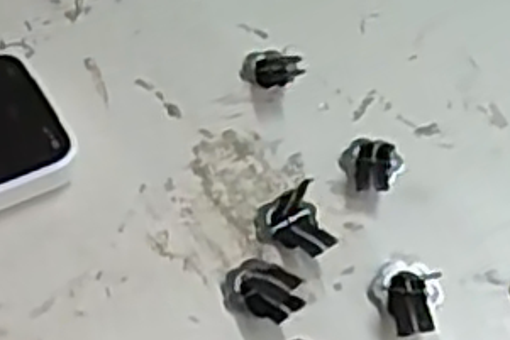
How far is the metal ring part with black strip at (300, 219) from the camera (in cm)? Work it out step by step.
Endpoints: (286, 190), (315, 257)
Actual size: about 2.9 cm
Size in the image = sqrt((315 - 286)^2 + (257 - 190)^2) = 73 px
Focal length: about 1030 px
Depth = focal length * actual size / size in the image = 1030 * 2.9 / 73 = 40.9 cm
